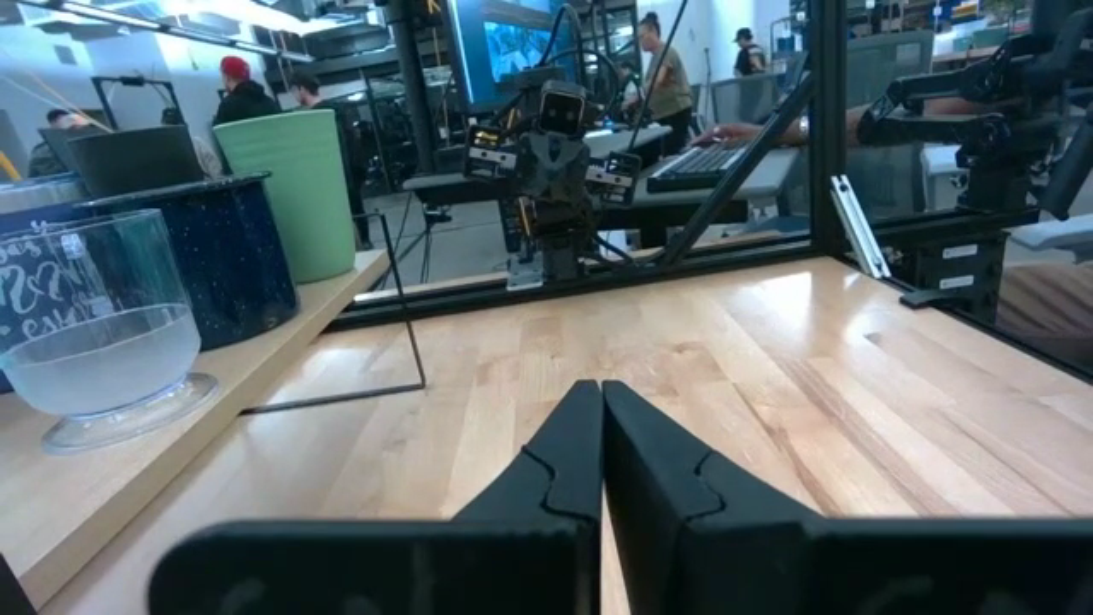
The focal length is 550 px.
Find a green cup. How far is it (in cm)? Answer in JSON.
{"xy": [282, 144], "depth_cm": 38.5}
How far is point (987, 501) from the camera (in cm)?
30.6
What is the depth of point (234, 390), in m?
0.26
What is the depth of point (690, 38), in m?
3.91
